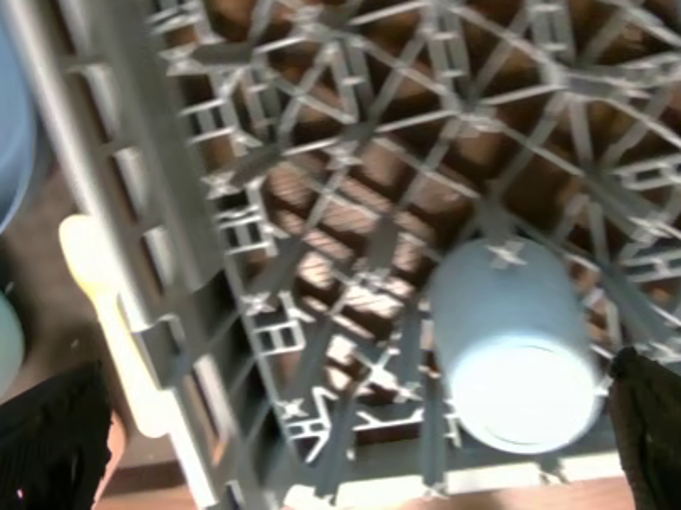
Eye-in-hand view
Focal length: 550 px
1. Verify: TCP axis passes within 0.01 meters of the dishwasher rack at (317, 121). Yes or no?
No
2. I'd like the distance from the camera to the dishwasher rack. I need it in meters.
0.293 meters
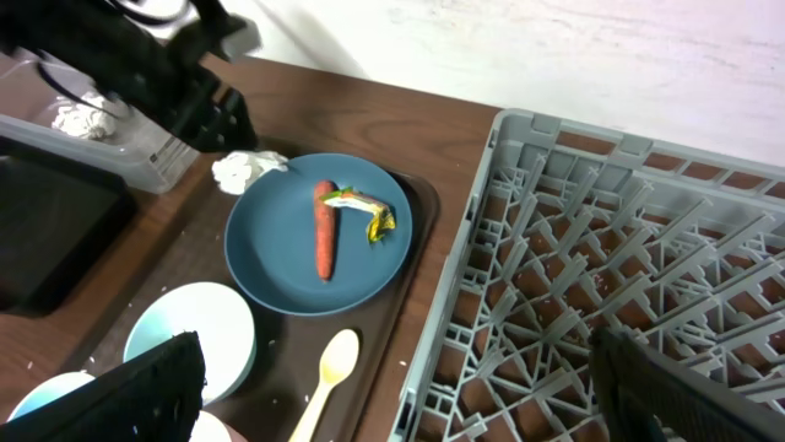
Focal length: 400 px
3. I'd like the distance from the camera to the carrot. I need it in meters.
0.461 meters
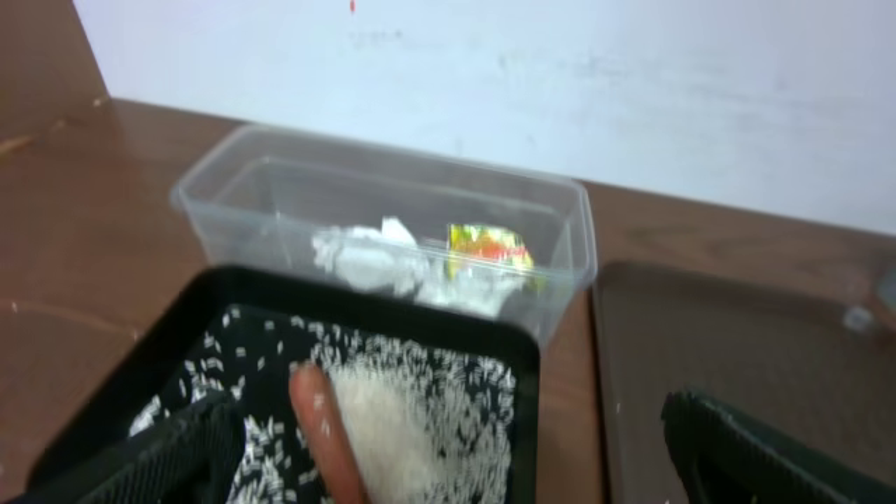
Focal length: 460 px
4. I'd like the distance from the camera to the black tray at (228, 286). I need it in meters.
0.371 meters
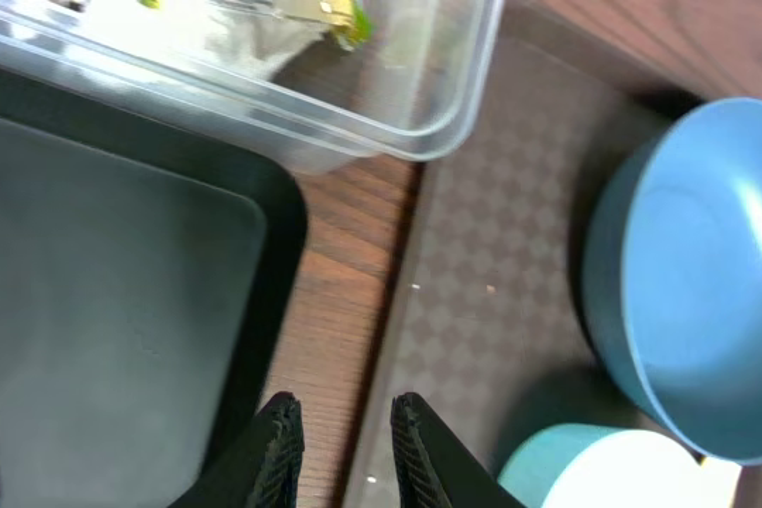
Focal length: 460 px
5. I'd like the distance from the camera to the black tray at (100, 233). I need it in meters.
0.190 meters
